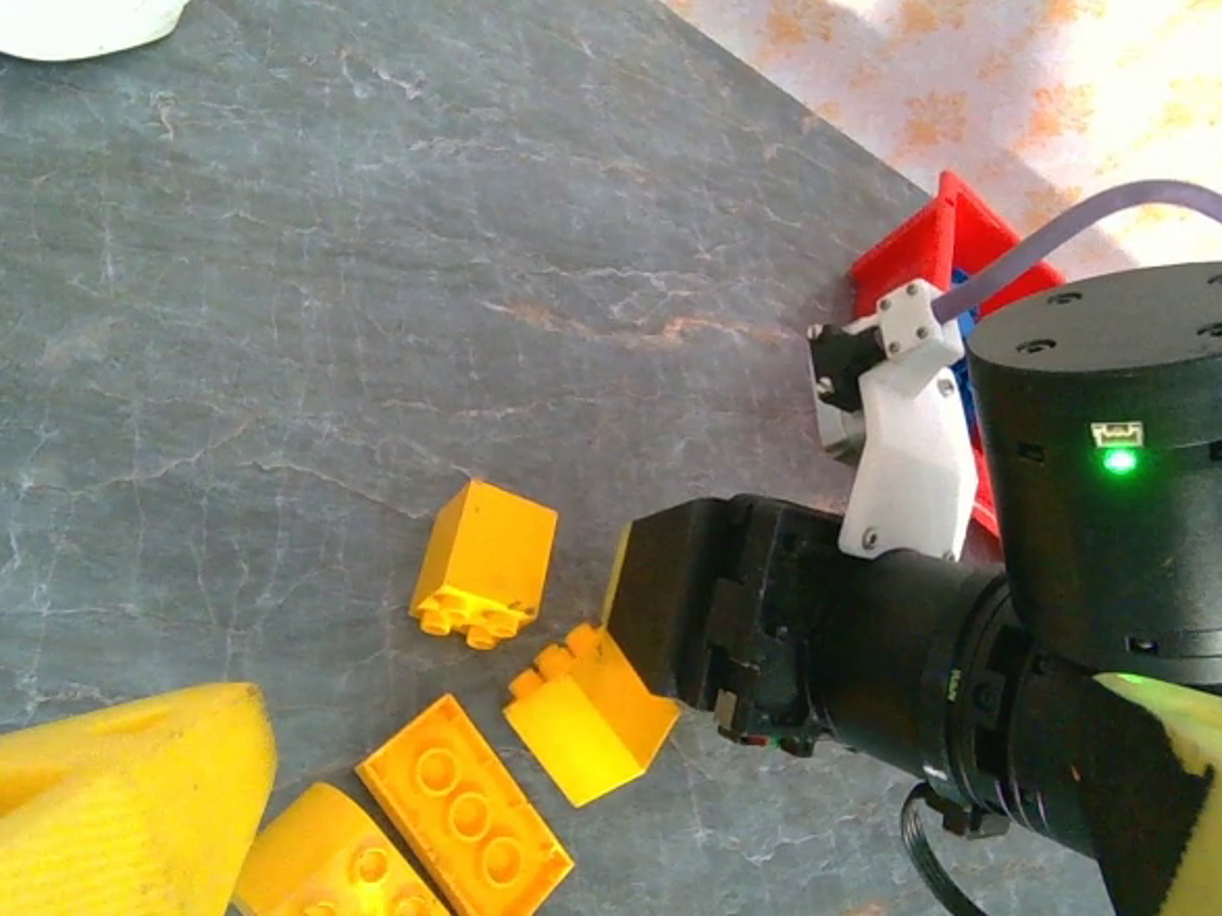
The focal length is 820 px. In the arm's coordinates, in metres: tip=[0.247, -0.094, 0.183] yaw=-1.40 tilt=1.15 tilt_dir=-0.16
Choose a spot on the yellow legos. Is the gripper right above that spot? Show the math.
Yellow legos: pixel (486, 561)
Where the gripper would land: (300, 846)
Offset right in the picture ≈ 0.033 m
Offset up in the picture ≈ 0.081 m
Picture right, in the arm's axes = (cos(yaw), sin(yaw)) = (cos(-1.40), sin(-1.40)) = (0.170, -0.985)
Picture up, in the arm's axes = (-sin(yaw), cos(yaw)) = (0.985, 0.170)
Move = offset right × picture right + offset up × picture up = 0.033 × (0.170, -0.985) + 0.081 × (0.985, 0.170) = (0.085, -0.019) m
New position = tip + move = (0.247, -0.094) + (0.085, -0.019) = (0.332, -0.113) m
Length of the move = √(0.085² + (-0.019)²) = 0.087 m
Lined up (within 0.02 m)? 0.087 ≥ 0.02, so no
